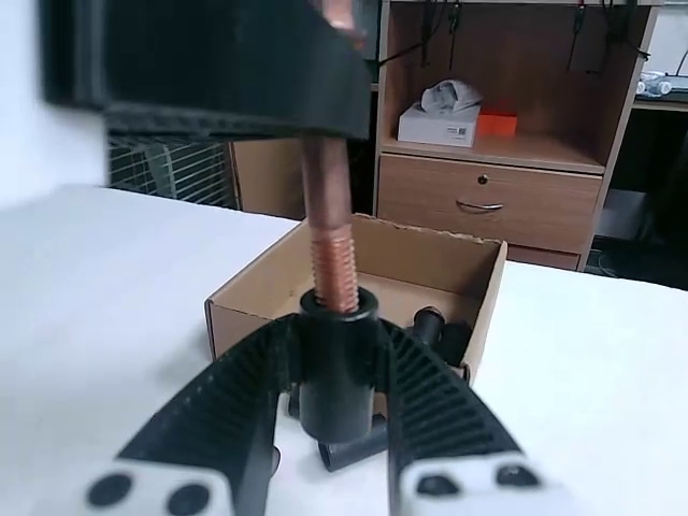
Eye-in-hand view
<question>The black cylindrical sleeve located at (341, 399): more than 16 centimeters from the lens or not?
[A] Yes [B] No</question>
<answer>B</answer>
<question>Depth reading at the cardboard box located at (245, 320)?
[A] 12.6 centimeters [B] 27.7 centimeters [C] 60.8 centimeters [D] 5.8 centimeters</question>
<answer>B</answer>
<question>Please report the distance between the lens and the surface at (474, 154).
[A] 112.9 centimeters [B] 163.0 centimeters</question>
<answer>A</answer>
<question>What distance separates the surface at (326, 346) from the camera?
[A] 24.2 centimeters [B] 11.6 centimeters [C] 106.0 centimeters [D] 50.7 centimeters</question>
<answer>B</answer>
<question>distance camera the surface at (522, 478)
[A] 7.5 centimeters [B] 16.5 centimeters [C] 1.6 centimeters [D] 3.4 centimeters</question>
<answer>A</answer>
<question>The surface at (627, 406) — depth?
[A] 5.9 centimeters [B] 27.4 centimeters [C] 9.8 centimeters [D] 16.4 centimeters</question>
<answer>B</answer>
<question>What's the distance from my viewpoint to the surface at (208, 246)?
[A] 43.2 centimeters [B] 84.1 centimeters</question>
<answer>A</answer>
<question>For this photo, is the surface at (19, 332) or the surface at (591, 280) closer to the camera?
[A] the surface at (591, 280) [B] the surface at (19, 332)</question>
<answer>B</answer>
